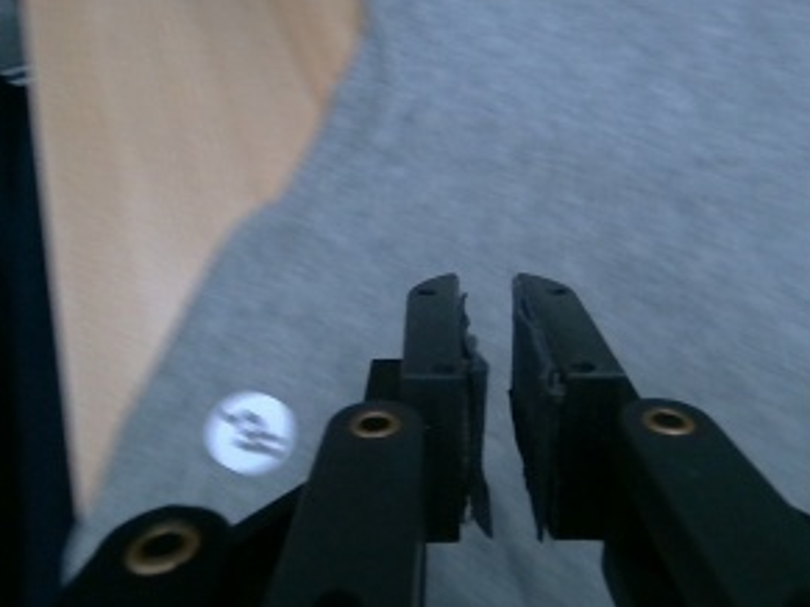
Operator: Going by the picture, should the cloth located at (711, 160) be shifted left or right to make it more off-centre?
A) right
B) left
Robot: A
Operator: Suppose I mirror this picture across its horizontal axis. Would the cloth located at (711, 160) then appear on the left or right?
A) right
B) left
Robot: A
